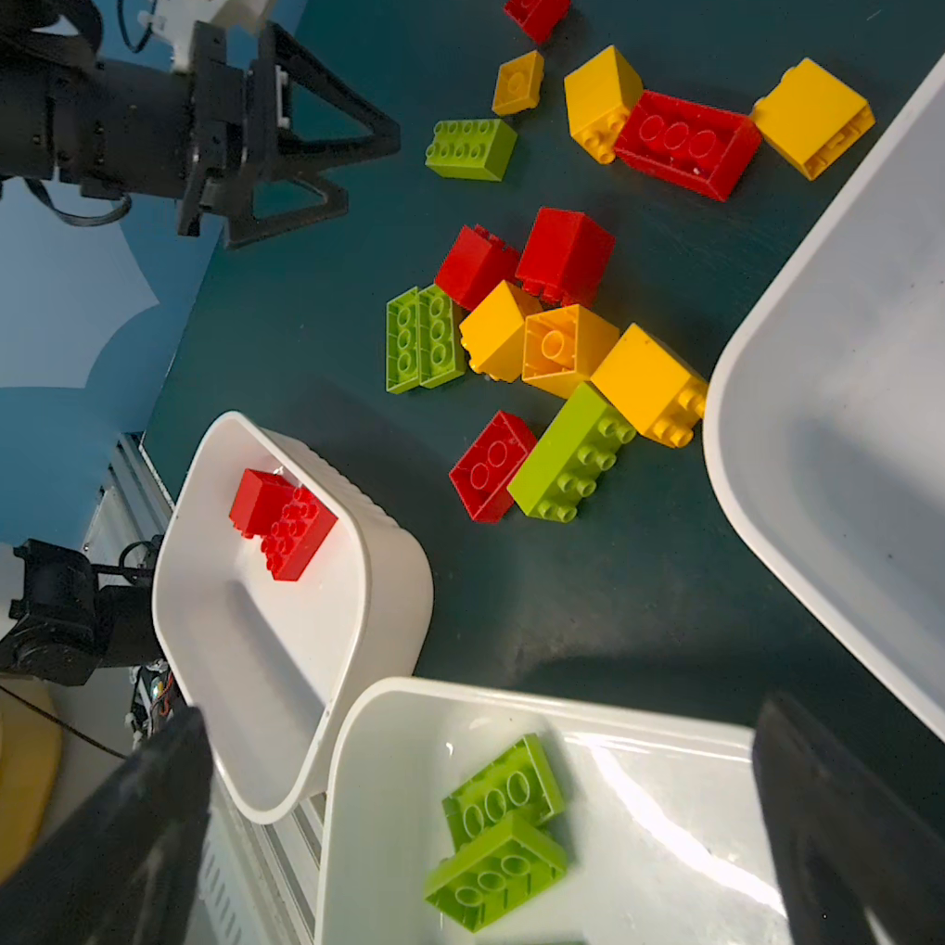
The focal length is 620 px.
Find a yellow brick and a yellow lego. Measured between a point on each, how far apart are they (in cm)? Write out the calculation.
Yellow brick: pixel (652, 387), depth ~ 26.7 cm
Yellow lego: pixel (812, 116), depth ~ 26.4 cm
Difference across the image ~ 12.6 cm
Depth difference = 26.7 - 26.4 = 0.3 cm
Distance = sqrt(difference across the image**2 + depth difference**2) = sqrt(12.6**2 + 0.3**2) = 12.6 cm
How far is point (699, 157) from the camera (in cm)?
29.1
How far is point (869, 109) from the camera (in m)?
0.254
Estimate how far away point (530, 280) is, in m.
0.332
